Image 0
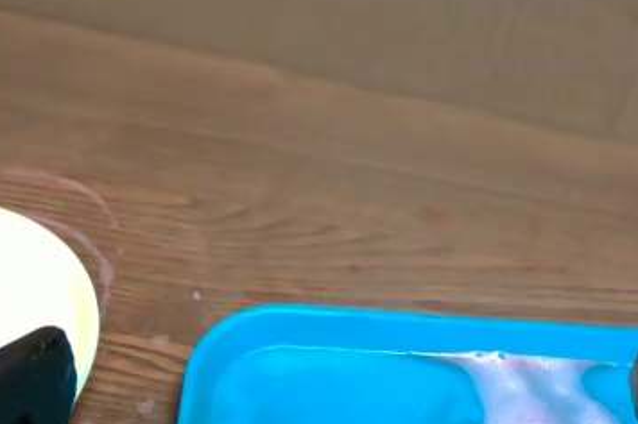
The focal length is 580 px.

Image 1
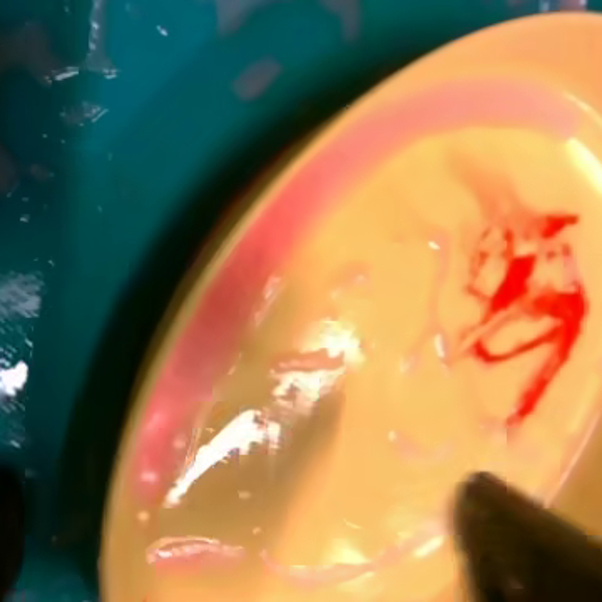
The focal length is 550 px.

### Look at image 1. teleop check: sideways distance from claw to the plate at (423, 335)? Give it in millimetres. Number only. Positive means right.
+44

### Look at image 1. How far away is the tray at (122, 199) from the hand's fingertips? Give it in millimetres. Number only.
54

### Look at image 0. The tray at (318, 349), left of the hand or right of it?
left

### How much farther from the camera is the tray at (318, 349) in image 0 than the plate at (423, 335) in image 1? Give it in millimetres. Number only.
174

